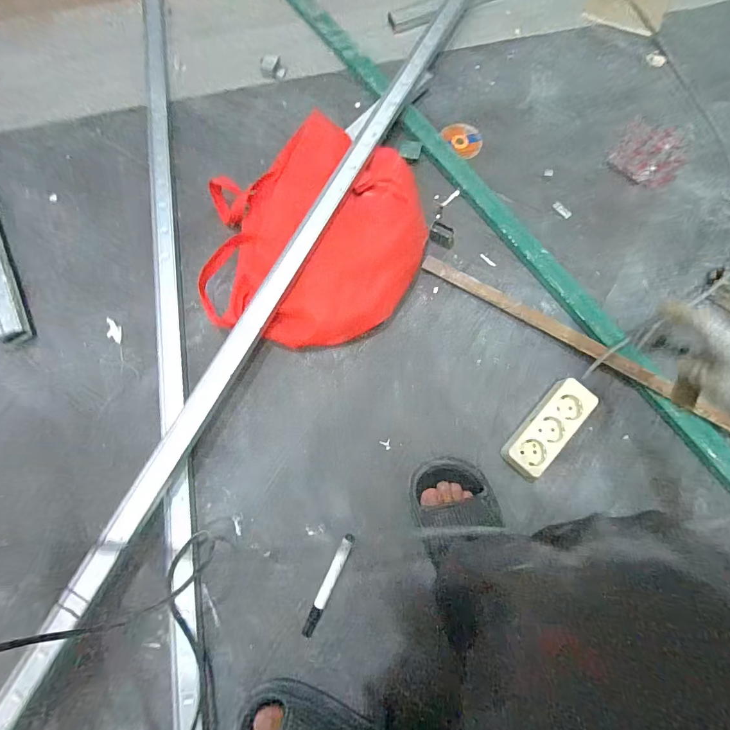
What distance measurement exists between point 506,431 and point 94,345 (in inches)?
27.63

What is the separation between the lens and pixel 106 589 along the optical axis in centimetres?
50.2

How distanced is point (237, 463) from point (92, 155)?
66.9cm

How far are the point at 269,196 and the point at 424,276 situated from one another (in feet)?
0.988

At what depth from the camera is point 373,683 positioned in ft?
1.614

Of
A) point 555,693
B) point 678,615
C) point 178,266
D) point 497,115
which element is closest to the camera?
point 555,693

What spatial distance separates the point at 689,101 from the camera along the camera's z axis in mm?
725

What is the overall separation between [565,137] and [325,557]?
2.834 feet

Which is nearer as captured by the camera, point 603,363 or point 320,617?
point 320,617

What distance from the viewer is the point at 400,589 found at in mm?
532

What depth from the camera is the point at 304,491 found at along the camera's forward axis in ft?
1.905

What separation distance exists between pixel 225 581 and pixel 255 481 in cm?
14.6

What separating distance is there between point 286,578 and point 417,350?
40.0cm

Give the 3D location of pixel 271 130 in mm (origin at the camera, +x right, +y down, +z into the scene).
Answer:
(-186, -470, 746)

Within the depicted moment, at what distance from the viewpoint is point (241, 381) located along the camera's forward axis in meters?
0.615

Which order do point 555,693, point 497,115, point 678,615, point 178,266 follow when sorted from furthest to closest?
point 497,115
point 178,266
point 678,615
point 555,693

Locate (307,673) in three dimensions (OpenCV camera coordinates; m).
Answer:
(-0.077, 0.419, 0.507)

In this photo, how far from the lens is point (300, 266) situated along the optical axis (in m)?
0.593

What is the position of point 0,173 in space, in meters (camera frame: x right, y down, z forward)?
(-0.702, -0.371, 0.722)

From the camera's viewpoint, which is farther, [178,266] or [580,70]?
[580,70]

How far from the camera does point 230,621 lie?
1.782ft

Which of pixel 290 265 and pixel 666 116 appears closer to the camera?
pixel 290 265

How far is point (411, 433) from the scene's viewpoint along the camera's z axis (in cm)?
59.4
